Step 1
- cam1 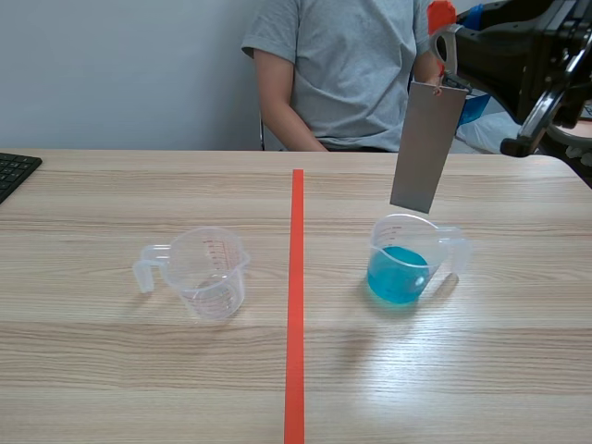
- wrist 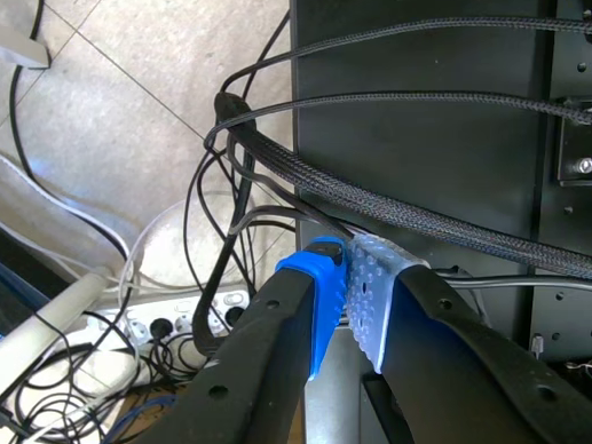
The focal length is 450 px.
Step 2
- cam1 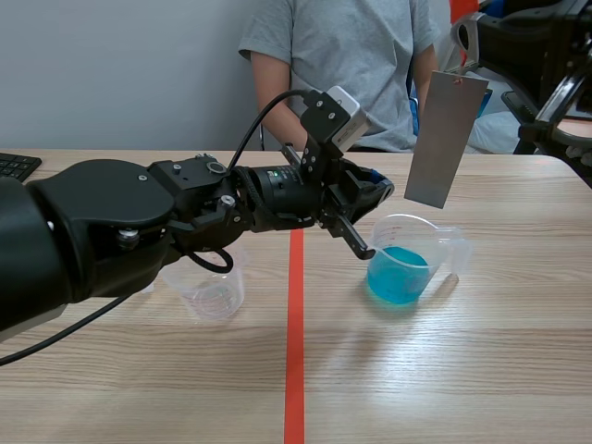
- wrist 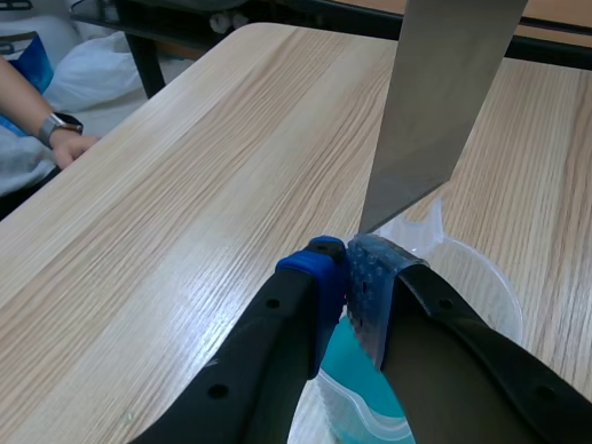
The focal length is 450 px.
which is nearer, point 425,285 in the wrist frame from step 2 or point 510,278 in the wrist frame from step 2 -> point 425,285 in the wrist frame from step 2
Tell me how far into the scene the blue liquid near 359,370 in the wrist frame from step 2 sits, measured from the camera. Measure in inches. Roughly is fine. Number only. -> 9
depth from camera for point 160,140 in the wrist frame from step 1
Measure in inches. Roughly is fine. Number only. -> 30
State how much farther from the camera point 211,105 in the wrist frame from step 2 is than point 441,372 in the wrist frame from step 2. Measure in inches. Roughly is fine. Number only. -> 15
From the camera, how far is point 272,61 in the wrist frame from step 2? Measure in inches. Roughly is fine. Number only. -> 20
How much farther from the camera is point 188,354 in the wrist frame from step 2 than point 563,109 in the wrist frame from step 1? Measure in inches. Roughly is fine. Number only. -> 4
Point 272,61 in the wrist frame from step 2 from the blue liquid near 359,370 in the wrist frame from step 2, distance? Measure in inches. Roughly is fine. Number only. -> 15
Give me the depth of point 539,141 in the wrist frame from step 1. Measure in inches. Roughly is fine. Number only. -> 11
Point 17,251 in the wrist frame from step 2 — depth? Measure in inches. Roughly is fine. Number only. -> 14
